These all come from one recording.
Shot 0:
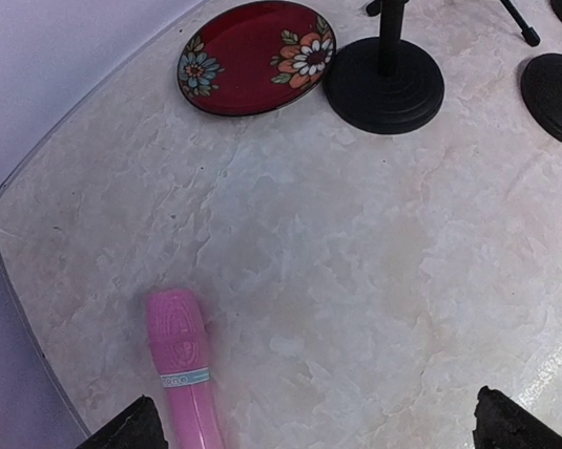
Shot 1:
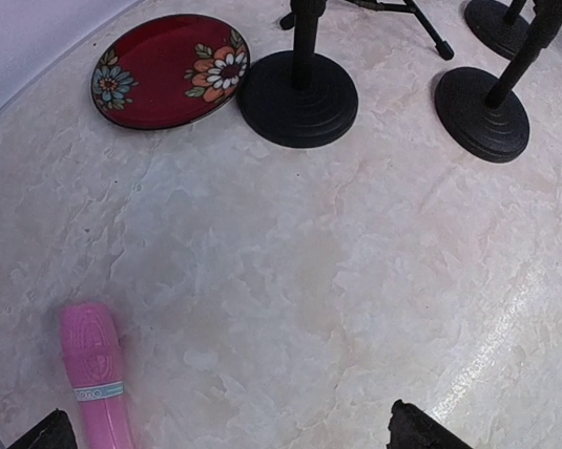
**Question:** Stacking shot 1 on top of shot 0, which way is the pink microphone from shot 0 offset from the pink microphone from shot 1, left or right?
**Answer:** right

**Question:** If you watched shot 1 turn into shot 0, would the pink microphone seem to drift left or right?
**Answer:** right

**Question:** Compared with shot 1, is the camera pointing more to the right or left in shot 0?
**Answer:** left

